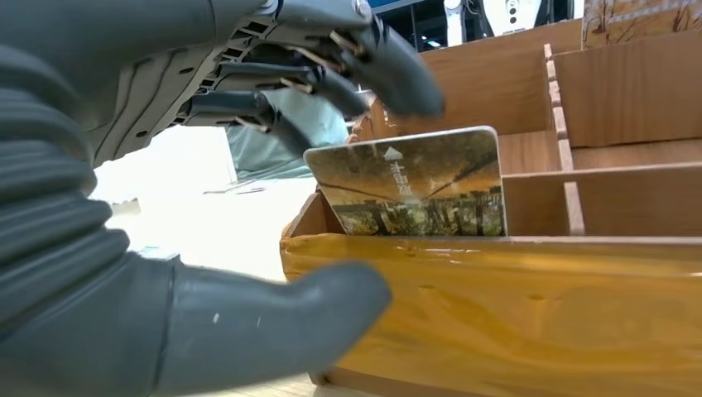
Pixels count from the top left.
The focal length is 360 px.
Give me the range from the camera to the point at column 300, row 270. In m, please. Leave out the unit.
0.131

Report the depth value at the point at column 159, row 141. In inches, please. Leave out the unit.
23.0

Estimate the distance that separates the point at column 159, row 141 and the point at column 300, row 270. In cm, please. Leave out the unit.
55.8

